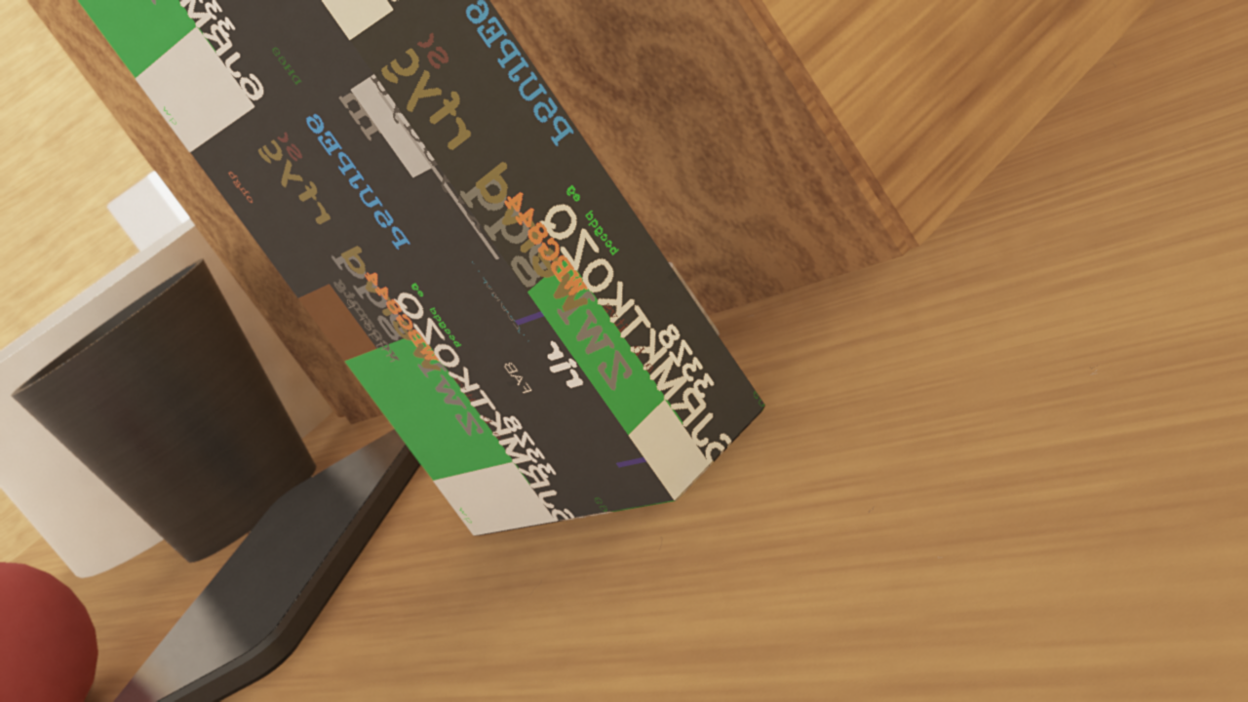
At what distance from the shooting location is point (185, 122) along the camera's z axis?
42.6 centimetres

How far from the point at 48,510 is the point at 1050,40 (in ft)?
1.516

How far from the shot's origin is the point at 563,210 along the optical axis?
386 millimetres

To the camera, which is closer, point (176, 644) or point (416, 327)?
point (416, 327)

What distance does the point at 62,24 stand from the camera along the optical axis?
25.82 inches

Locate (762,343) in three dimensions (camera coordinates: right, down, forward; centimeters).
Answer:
(3.5, -0.2, 45.5)

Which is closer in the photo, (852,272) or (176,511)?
(852,272)

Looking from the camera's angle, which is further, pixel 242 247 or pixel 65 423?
pixel 242 247

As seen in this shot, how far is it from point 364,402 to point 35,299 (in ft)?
12.065

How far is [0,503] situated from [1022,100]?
13.643 ft

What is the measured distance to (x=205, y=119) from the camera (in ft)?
1.376

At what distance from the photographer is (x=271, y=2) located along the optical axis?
37.3cm

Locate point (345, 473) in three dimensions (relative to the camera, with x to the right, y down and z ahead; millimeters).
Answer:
(-90, 40, 584)

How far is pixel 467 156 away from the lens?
0.374 meters

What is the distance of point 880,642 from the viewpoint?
10.87 inches

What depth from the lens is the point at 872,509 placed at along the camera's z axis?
0.322m

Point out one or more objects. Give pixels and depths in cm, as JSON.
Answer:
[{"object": "cup", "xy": [175, 415], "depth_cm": 62.3}]

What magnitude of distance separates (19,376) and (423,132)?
400mm
